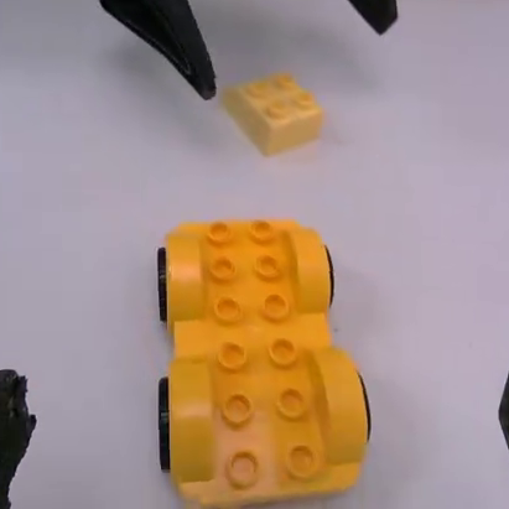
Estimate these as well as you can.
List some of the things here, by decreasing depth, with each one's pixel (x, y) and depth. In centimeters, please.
- yellow building block: [278, 115], 22.8 cm
- yellow toy car base: [256, 401], 14.2 cm

